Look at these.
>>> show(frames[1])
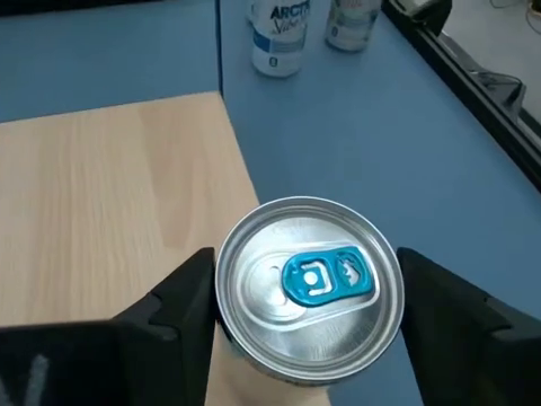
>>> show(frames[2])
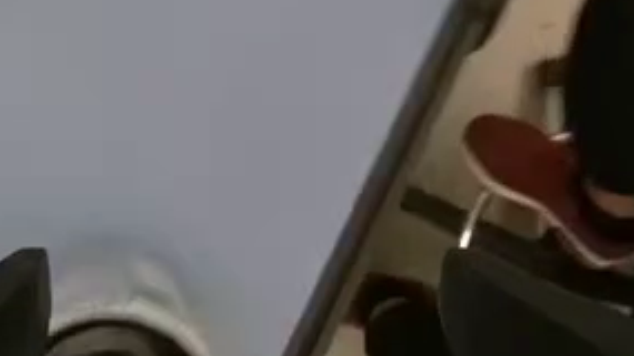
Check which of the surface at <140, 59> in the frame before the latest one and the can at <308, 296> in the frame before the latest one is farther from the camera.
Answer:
surface at <140, 59> in the frame before the latest one
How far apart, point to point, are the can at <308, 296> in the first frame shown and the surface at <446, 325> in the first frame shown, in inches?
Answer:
1.3
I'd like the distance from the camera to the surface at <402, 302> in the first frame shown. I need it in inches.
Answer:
3.6
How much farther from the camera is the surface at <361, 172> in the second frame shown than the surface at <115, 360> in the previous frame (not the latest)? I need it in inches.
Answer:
10.7
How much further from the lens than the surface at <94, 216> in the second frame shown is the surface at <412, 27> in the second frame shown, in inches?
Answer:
1.7
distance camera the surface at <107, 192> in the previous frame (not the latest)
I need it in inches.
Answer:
10.5
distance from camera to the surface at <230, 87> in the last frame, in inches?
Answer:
11.8
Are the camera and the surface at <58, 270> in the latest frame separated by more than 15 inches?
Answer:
no
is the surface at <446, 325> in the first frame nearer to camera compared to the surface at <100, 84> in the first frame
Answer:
yes
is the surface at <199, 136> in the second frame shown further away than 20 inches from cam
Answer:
no
